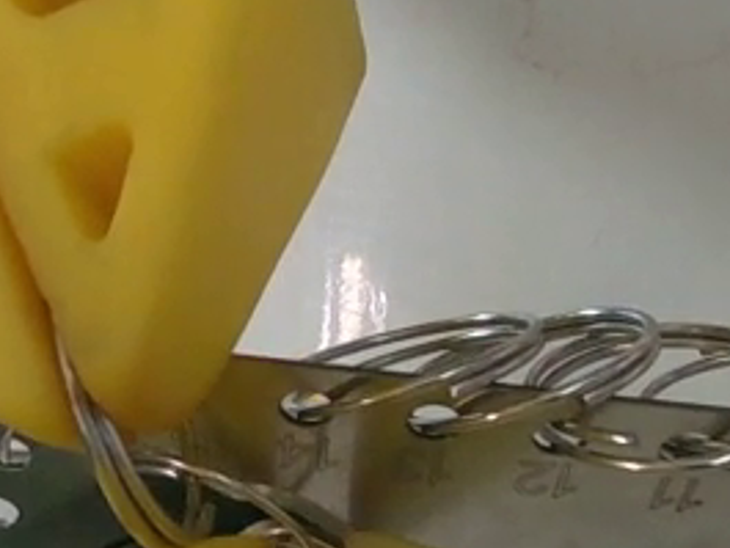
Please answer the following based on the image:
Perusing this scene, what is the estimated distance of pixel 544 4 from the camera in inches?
8.14

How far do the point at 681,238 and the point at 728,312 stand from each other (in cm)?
1.5

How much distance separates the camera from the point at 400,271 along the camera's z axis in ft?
0.64

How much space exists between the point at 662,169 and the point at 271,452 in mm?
102

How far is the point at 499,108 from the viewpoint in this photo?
7.94 inches

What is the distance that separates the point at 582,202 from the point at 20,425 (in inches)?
5.54

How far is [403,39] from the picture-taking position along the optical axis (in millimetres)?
215

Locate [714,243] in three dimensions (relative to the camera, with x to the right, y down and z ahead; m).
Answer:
(0.056, -0.005, 0.179)

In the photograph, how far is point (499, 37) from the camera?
0.21m

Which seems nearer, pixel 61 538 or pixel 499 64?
pixel 61 538

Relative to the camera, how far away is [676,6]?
7.75 inches

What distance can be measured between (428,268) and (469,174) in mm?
19

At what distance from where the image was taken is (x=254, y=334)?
201 mm

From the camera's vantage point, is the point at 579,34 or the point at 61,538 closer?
the point at 61,538

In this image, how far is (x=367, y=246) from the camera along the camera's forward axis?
0.20 m

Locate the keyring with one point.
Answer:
(632, 367)

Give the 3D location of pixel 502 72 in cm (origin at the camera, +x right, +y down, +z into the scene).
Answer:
(2.6, -3.8, 20.4)
